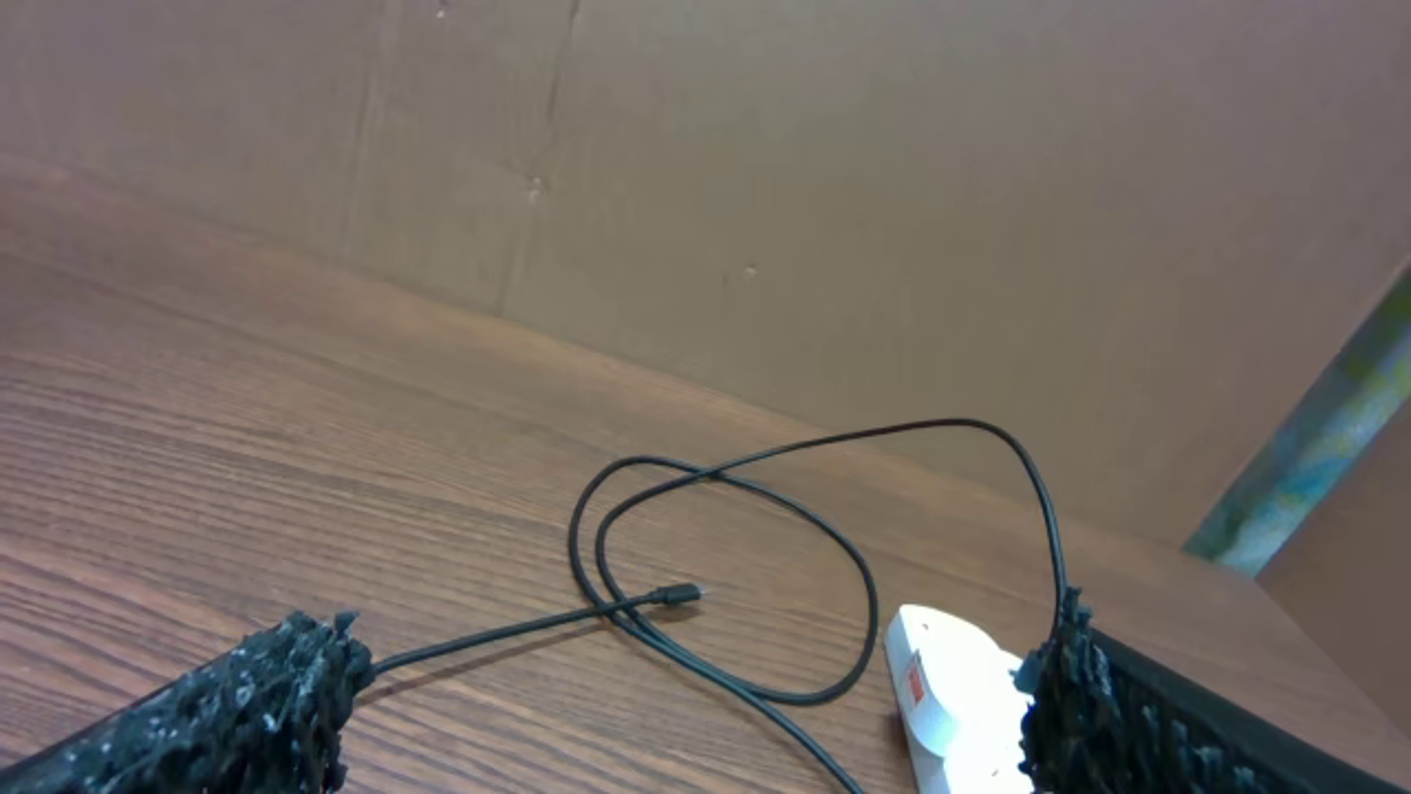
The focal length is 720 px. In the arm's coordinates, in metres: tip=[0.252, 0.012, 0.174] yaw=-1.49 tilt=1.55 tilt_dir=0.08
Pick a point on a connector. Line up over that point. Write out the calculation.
Connector: pixel (677, 594)
Where the gripper would land: below the picture
Error right in the picture ≈ 0.046 m
Error up in the picture ≈ 0.219 m
Picture right, in the arm's axes = (cos(yaw), sin(yaw)) = (cos(-1.49), sin(-1.49)) = (0.081, -0.997)
Picture up, in the arm's axes = (-sin(yaw), cos(yaw)) = (0.997, 0.081)
Move = error right · picture right + error up · picture up = 0.046 · (0.081, -0.997) + 0.219 · (0.997, 0.081) = (0.222, -0.028) m
Goal = tip + move = (0.252, 0.012) + (0.222, -0.028) = (0.474, -0.016) m
Distance to move = √(0.222² + (-0.028)²) = 0.224 m
Lined up before the move (within 0.02 m)? 0.224 ≥ 0.02, so no
